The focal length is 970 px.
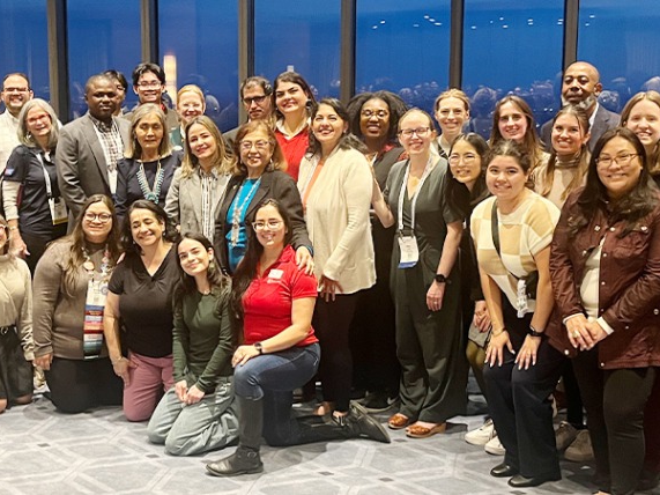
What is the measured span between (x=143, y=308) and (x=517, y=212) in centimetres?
165

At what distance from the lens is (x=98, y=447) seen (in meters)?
3.87

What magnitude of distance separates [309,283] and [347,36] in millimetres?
3704

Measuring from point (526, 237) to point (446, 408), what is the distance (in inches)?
41.3

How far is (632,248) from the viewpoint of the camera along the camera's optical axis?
3044mm

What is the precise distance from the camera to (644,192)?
304 cm

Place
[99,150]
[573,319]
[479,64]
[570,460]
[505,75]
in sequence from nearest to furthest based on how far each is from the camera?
[573,319], [570,460], [99,150], [479,64], [505,75]

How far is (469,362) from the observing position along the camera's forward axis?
12.9 feet

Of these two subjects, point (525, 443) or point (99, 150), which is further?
point (99, 150)

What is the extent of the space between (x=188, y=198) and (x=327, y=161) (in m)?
0.64

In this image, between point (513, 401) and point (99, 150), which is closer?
point (513, 401)

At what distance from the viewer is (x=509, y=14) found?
9610 mm

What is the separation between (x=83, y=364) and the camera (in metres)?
4.33

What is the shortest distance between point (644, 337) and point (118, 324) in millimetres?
2245

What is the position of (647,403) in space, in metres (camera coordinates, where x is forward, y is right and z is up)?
(3.27, 1.04, -0.51)

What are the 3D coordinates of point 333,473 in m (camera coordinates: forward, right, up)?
(3.61, 0.01, -0.84)

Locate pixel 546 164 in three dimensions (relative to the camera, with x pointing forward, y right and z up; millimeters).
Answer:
(3730, 810, 312)

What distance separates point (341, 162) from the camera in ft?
13.1

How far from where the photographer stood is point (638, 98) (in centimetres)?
350

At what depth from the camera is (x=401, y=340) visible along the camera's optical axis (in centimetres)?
420

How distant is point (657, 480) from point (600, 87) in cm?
195

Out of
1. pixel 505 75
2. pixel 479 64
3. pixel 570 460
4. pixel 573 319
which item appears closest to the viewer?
pixel 573 319

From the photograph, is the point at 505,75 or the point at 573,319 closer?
the point at 573,319
